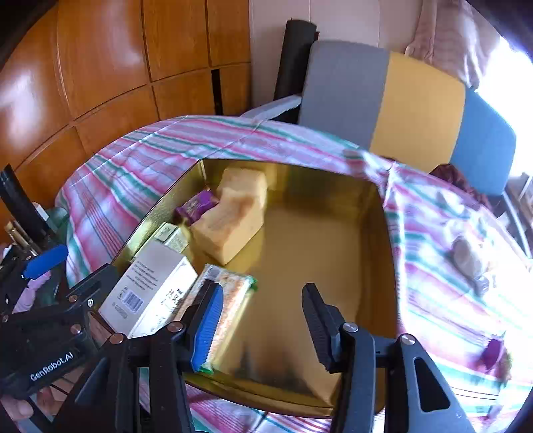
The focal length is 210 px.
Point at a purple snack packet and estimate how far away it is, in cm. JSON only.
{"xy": [197, 208], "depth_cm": 25.6}
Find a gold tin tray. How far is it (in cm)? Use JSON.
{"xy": [376, 266], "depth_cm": 20.8}
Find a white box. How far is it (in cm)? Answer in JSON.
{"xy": [150, 296], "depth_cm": 14.7}
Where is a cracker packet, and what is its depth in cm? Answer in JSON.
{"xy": [230, 300], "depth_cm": 18.0}
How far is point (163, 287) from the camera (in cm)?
15.5
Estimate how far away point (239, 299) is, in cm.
18.5
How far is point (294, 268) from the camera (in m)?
0.230
